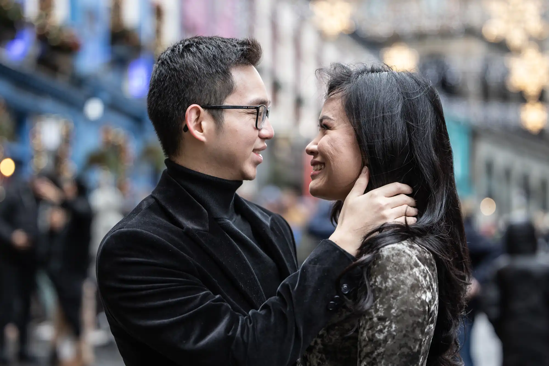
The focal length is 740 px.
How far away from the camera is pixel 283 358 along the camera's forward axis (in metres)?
2.12

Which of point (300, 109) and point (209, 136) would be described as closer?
point (209, 136)

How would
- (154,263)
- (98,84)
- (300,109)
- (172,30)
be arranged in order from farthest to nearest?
(300,109) → (172,30) → (98,84) → (154,263)

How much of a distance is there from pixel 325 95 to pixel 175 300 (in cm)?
96

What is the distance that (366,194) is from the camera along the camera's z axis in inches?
91.7

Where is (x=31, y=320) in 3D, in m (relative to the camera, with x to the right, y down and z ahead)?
(-2.80, 1.59, 8.57)

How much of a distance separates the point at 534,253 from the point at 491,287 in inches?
19.2

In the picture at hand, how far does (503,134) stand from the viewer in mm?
55406

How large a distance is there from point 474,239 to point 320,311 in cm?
580

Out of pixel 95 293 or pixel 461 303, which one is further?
pixel 95 293

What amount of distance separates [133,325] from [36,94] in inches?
452

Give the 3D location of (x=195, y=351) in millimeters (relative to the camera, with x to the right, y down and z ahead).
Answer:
(-223, 474, 2096)

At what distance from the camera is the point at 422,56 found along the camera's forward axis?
175 feet

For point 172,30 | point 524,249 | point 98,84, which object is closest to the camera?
point 524,249

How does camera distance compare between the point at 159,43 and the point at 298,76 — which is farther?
the point at 298,76

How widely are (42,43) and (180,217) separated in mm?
10896

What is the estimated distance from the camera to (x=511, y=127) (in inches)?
2210

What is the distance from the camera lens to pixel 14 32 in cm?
1059

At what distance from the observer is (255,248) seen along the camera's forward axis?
2584 mm

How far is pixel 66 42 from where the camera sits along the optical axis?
12.5 metres

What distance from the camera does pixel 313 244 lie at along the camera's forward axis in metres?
9.55

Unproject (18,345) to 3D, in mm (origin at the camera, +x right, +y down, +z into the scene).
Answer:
(-2829, 1795, 8234)

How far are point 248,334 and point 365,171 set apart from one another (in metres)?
0.67
